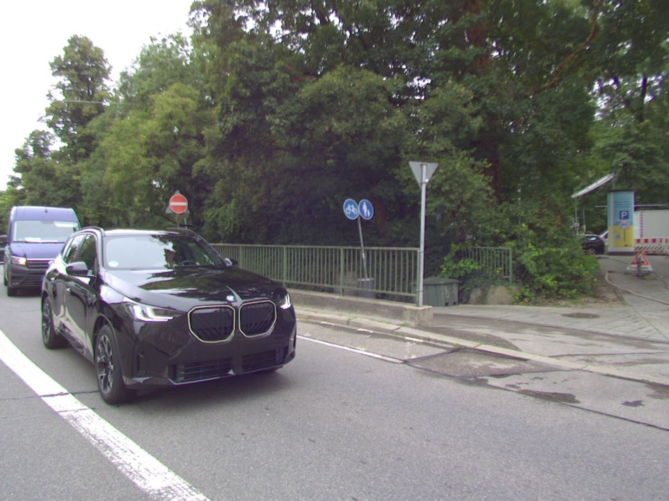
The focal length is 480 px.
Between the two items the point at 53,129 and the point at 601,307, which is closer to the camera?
the point at 601,307

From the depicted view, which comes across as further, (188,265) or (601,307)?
(601,307)

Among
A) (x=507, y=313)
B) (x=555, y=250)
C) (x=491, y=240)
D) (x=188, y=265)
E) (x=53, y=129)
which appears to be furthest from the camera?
(x=53, y=129)

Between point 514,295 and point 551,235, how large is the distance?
195 cm

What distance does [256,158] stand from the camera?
14693 millimetres

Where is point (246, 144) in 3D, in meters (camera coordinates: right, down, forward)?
(-3.15, -3.66, 16.76)

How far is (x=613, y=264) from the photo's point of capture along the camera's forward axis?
79.4 feet

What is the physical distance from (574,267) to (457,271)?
3470mm

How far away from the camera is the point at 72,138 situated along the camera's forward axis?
146 ft

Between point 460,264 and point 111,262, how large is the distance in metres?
11.2

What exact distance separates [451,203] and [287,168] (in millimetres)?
11035

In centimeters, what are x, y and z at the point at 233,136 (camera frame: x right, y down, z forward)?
(-309, -337, 1432)

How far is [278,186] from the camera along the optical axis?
75.4 ft

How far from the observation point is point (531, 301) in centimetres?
1363

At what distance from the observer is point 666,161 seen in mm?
52832

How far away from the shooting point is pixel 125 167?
73.0ft

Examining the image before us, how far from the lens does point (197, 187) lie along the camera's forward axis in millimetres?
24714

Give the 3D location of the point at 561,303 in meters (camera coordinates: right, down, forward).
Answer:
(6.04, 1.36, 13.40)

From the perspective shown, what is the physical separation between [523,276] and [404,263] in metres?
3.74

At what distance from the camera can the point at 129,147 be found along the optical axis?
77.6ft

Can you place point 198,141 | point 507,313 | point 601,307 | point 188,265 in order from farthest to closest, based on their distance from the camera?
point 198,141 → point 601,307 → point 507,313 → point 188,265

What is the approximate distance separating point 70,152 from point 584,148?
43480mm

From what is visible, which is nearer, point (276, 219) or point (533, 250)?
point (533, 250)
